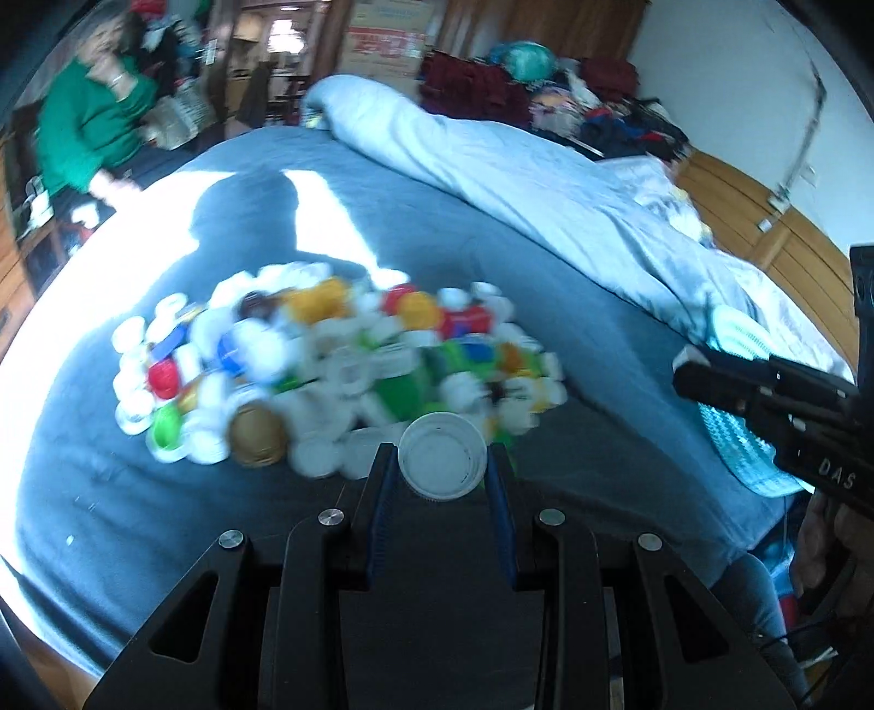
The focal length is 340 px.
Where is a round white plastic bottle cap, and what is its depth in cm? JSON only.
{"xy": [443, 462], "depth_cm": 11.4}
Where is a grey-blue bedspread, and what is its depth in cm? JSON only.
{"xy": [547, 284], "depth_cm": 49.1}
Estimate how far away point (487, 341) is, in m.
0.273
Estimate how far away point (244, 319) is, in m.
0.212
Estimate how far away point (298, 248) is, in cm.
37.5
